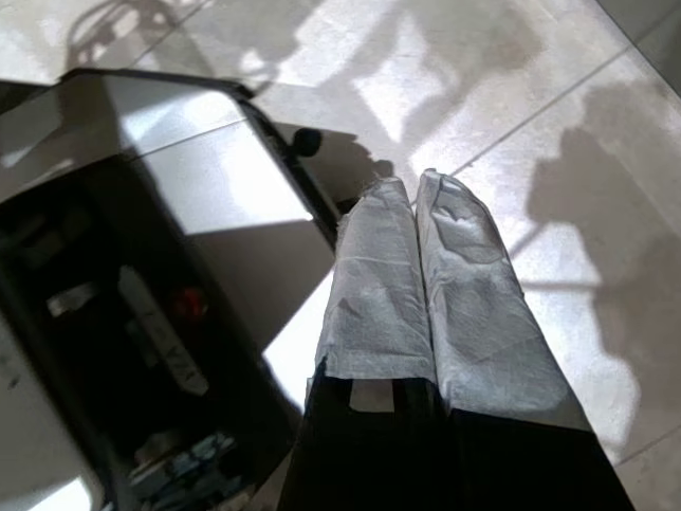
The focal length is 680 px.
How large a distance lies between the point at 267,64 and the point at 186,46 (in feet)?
0.359

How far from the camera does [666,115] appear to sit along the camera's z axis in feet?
2.155

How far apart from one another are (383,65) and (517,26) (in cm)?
14.5

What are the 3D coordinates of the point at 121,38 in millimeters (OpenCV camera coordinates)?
(-270, -266, 832)

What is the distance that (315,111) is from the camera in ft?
2.466

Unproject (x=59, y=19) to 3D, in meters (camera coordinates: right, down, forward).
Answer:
(-0.357, -0.299, 0.859)

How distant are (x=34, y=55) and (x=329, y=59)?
0.401m

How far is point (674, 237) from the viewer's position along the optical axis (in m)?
0.659

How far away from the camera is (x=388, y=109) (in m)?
0.729

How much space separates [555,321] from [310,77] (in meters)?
0.369

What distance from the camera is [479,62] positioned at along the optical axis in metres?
0.703

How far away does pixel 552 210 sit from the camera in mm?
689

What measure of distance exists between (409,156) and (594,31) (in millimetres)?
223

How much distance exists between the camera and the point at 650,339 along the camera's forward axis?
2.188 feet

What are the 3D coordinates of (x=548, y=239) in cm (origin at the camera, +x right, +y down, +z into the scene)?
(20.9, -1.7, 69.0)

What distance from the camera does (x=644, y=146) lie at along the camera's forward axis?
0.663 metres

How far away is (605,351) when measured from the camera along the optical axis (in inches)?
26.71

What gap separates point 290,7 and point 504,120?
273mm
